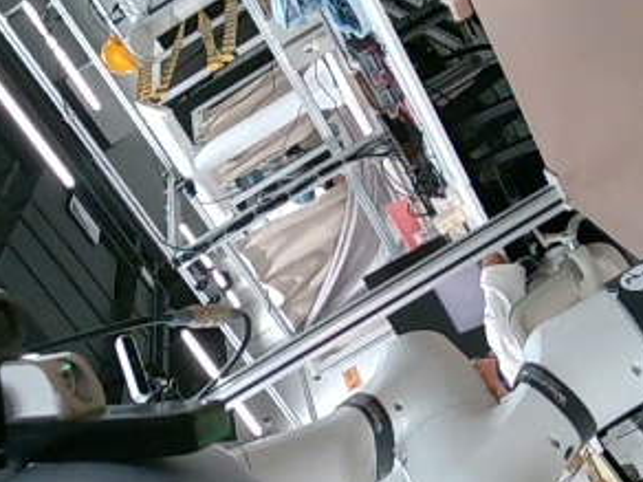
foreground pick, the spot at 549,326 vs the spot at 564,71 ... the spot at 549,326
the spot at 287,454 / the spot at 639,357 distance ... 12.9 inches
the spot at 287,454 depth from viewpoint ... 27.4 inches
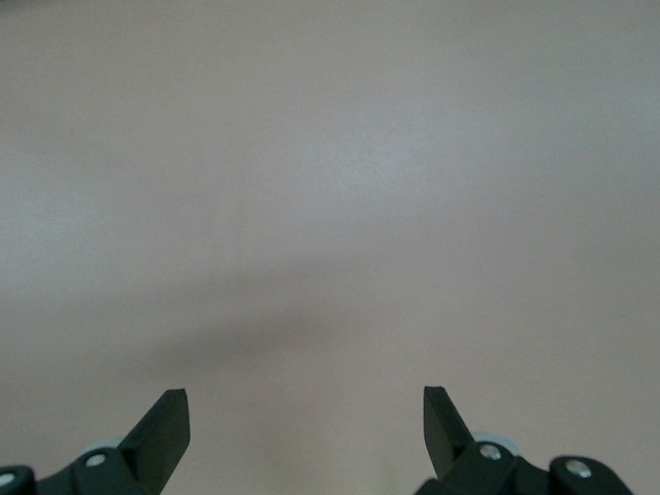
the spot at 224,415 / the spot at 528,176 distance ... 24.3 inches
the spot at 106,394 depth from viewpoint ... 25.3 inches
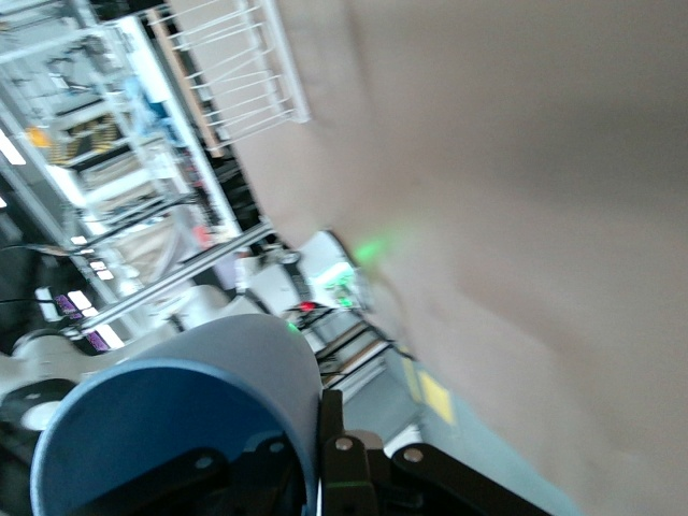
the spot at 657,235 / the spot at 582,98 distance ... 4.8 inches
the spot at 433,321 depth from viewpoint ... 30.6 inches
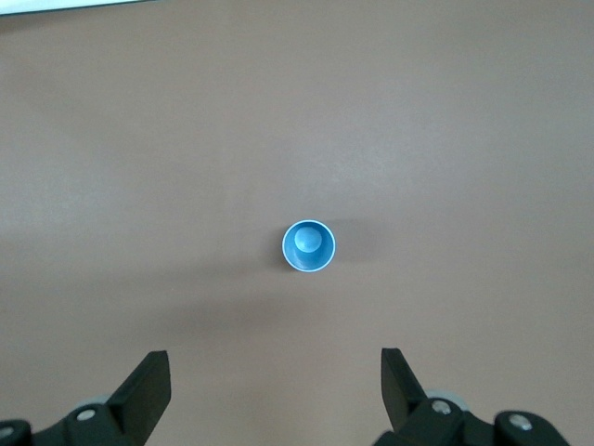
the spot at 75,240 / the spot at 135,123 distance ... 9.4 inches
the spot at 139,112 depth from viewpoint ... 24.9 inches
